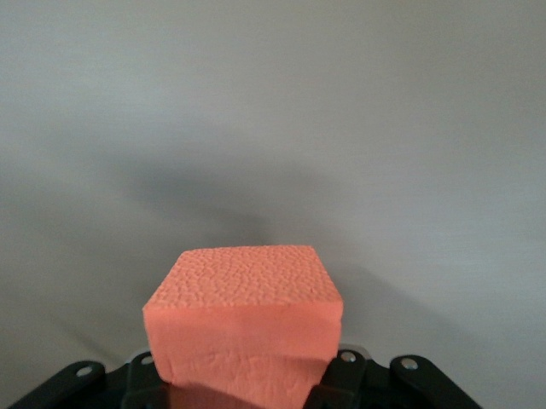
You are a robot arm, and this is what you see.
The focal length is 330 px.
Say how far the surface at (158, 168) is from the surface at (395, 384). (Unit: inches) Straight line: 7.7 inches.
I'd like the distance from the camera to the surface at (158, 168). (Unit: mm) It's roughly 233 millimeters from the lens.
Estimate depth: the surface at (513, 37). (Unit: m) 0.193 meters or so.
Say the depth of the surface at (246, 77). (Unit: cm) Around 22.1 centimeters.
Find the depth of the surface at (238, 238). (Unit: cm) Depth: 22.2 centimeters.
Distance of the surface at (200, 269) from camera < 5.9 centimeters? no
